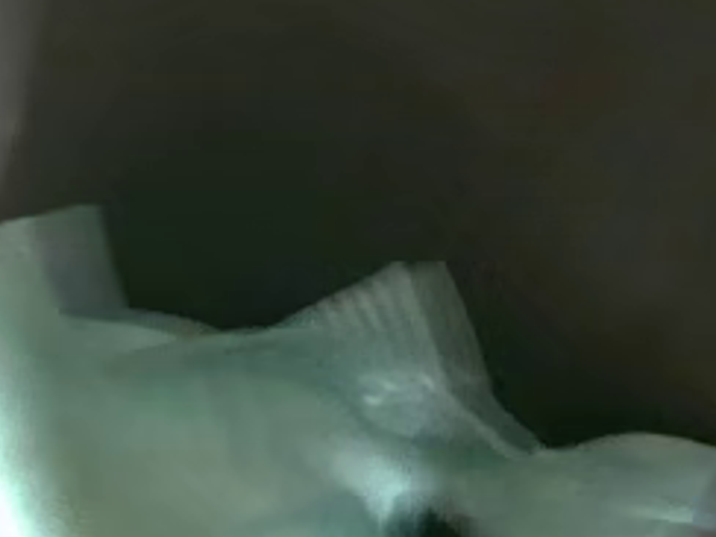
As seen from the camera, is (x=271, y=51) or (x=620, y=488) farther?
(x=620, y=488)

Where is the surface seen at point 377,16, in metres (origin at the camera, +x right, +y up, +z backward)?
(0.001, 0.020, -0.075)

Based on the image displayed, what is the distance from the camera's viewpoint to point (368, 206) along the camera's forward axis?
0.276 feet

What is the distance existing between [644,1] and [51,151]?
0.048 m

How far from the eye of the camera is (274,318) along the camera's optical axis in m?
0.087

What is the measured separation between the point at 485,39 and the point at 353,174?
0.049 ft

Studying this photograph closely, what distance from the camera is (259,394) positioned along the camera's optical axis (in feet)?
0.275

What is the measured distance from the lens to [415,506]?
89 mm

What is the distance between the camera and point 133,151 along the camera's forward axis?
0.078 m

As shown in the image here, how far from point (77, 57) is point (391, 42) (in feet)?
0.081

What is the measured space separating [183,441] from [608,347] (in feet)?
0.133

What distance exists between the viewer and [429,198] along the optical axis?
0.084 meters

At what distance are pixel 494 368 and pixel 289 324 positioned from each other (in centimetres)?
2.1

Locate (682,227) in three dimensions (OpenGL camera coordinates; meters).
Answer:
(0.027, 0.004, -0.090)

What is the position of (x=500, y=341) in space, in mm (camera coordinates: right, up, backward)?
(12, -7, -93)

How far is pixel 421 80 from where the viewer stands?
79mm

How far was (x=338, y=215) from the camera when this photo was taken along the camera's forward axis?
0.276 ft

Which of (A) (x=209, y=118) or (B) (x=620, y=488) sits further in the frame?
(B) (x=620, y=488)

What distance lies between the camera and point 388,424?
0.087m

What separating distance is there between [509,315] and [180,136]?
3.5 cm
